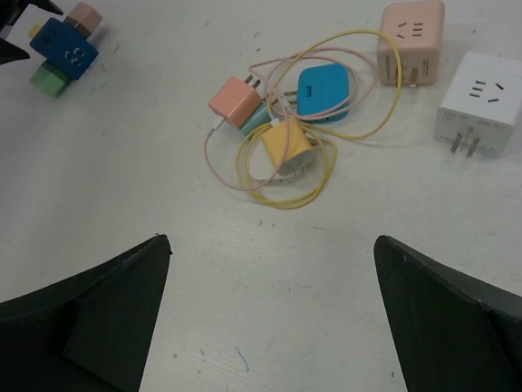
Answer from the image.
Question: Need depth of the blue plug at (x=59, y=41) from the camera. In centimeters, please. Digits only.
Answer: 51.9

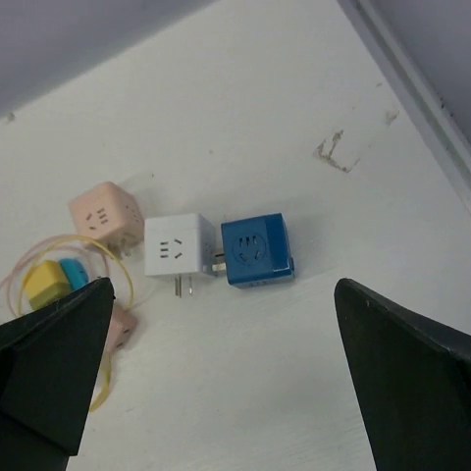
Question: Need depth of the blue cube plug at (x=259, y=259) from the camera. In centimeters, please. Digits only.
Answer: 35.2

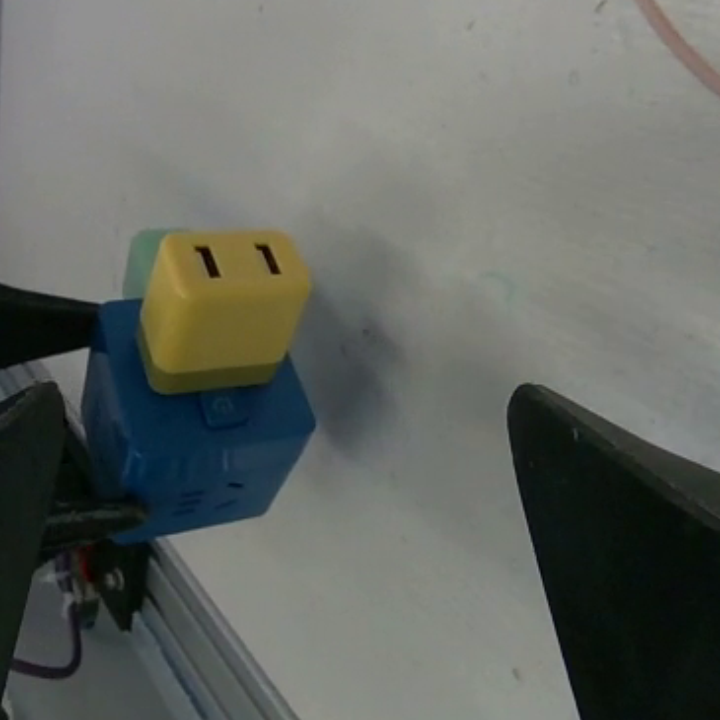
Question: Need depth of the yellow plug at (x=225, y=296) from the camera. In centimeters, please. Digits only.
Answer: 20.8

